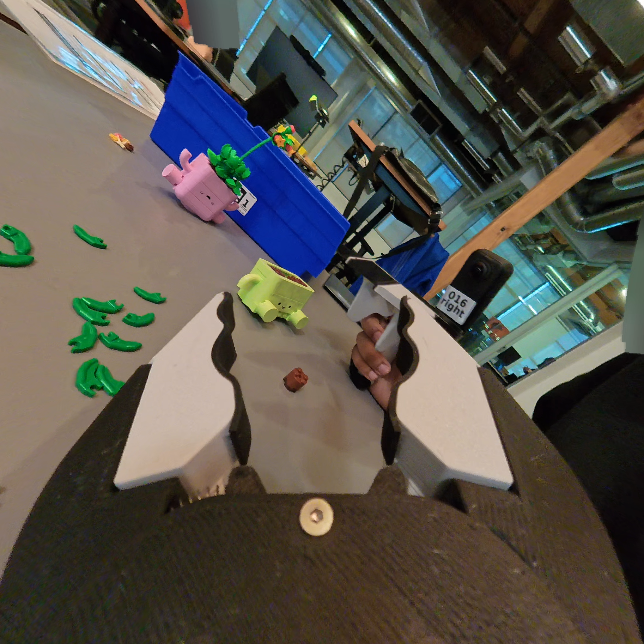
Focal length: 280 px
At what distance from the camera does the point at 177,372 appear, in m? 0.086 meters
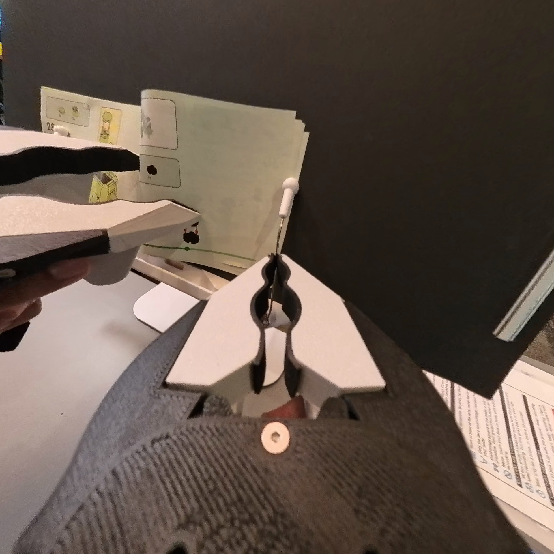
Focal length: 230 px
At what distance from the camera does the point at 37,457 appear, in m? 0.198 meters
